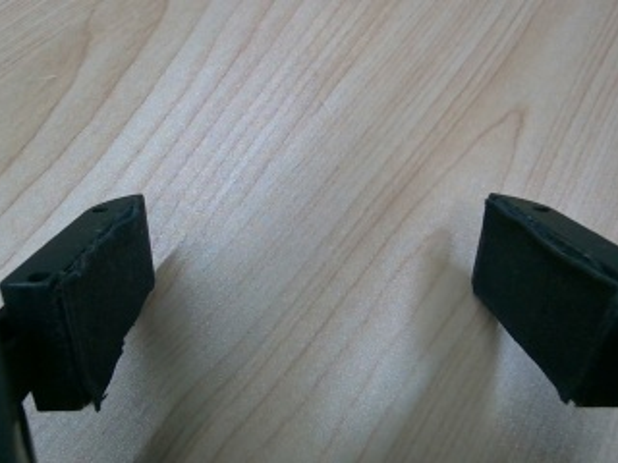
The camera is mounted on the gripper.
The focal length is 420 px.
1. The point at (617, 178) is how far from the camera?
12.2 centimetres.
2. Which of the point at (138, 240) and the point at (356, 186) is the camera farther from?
The point at (356, 186).
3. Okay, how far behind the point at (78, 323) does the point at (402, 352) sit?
3.7 centimetres.
